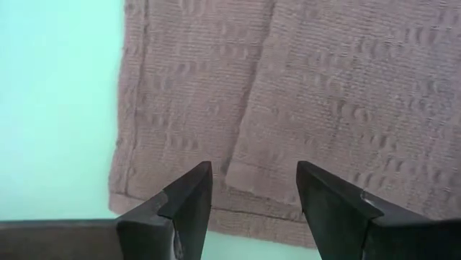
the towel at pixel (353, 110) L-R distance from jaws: right: 2 inches
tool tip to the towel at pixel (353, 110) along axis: 1 inch
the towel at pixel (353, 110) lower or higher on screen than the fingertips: higher
